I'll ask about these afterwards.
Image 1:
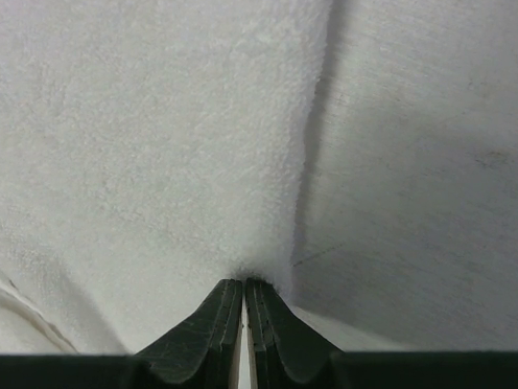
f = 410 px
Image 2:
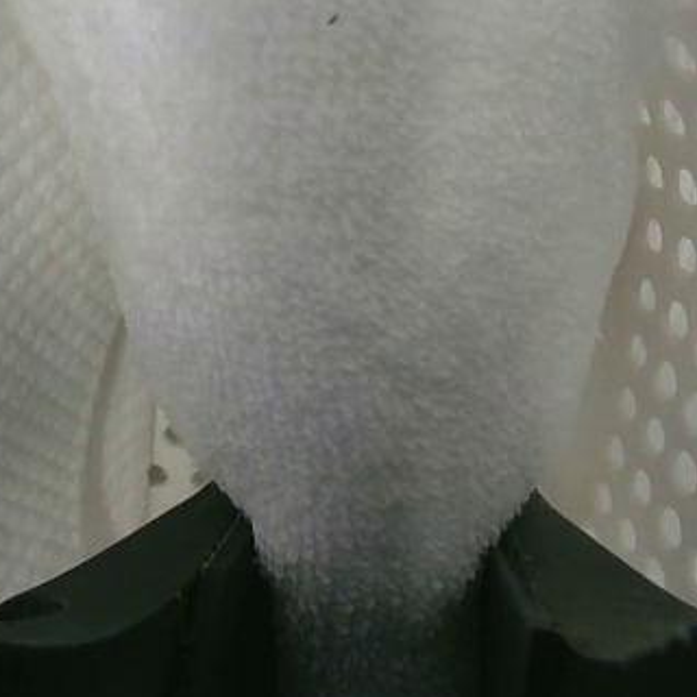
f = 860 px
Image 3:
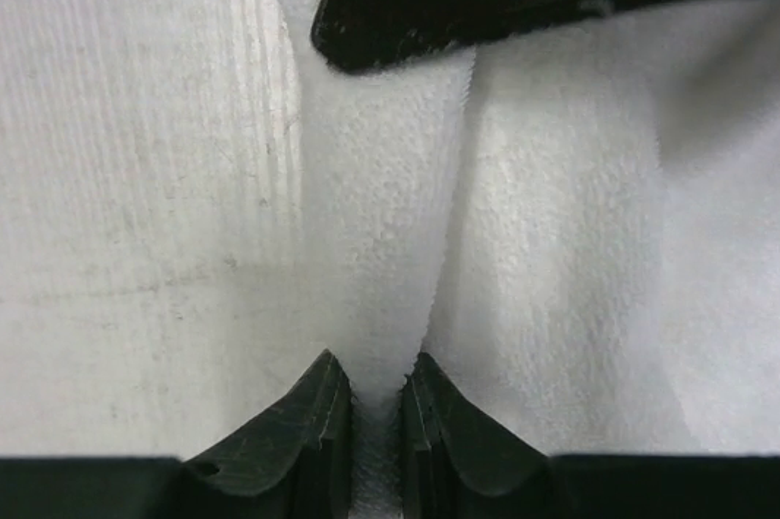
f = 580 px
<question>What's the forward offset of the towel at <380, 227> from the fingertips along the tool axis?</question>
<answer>1.4 centimetres.</answer>
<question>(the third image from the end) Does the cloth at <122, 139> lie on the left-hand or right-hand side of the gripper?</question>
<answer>Left.</answer>
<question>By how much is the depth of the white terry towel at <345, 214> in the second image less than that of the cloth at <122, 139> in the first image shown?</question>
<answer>5.3 centimetres.</answer>
